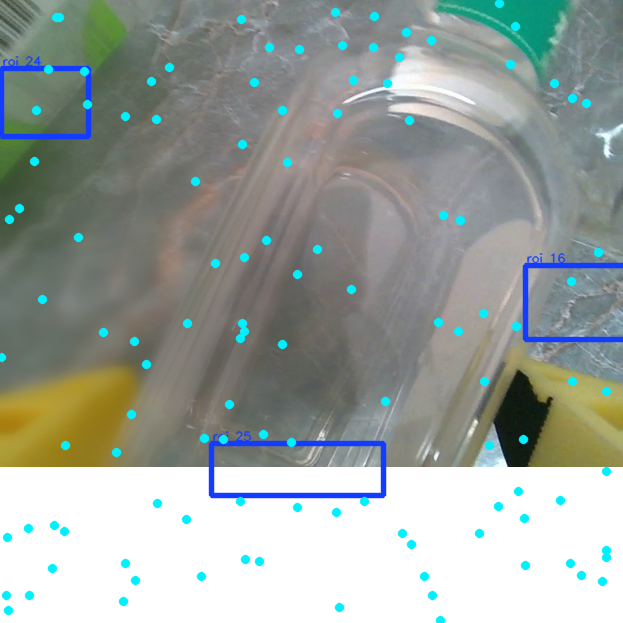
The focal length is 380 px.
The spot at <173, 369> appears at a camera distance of 4 in.
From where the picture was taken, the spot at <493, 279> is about 5 in away.
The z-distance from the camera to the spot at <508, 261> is 5 in.
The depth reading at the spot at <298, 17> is 5 in.
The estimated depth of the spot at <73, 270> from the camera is 4 in.
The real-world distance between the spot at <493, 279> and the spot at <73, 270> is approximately 5 in.
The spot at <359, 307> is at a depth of 5 in.
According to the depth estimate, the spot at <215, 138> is 4 in from the camera.
